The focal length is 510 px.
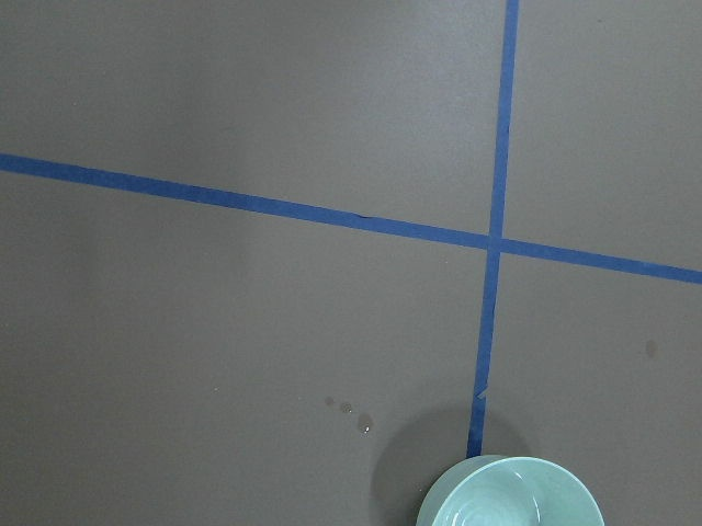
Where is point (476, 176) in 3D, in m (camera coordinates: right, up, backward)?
(0.088, 0.062, -0.358)

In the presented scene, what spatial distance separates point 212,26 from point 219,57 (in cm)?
2.1

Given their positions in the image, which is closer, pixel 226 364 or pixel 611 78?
pixel 226 364

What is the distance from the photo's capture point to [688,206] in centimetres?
39.2

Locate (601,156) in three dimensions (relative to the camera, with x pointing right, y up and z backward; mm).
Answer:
(187, 82, -380)

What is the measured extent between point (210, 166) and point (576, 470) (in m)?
0.326

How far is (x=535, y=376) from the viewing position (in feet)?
1.174

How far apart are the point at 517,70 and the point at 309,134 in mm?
162

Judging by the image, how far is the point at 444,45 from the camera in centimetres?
36.0

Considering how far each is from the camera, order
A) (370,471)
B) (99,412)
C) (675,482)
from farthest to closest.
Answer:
1. (675,482)
2. (370,471)
3. (99,412)

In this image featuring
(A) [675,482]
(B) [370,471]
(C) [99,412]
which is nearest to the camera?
(C) [99,412]

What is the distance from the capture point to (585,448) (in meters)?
0.362

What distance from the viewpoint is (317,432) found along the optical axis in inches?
12.79

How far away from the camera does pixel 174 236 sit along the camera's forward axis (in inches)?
12.41

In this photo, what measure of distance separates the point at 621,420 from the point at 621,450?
0.072 feet

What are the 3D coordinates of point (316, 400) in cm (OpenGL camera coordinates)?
(-2.2, -8.7, -32.6)

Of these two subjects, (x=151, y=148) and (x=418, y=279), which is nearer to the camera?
(x=151, y=148)

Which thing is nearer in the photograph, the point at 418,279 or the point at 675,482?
the point at 418,279

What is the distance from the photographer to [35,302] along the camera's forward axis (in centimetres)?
29.7

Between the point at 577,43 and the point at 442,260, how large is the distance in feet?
0.651

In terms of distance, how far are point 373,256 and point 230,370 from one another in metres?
0.117

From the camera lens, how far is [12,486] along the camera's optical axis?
289mm

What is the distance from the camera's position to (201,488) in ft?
1.013
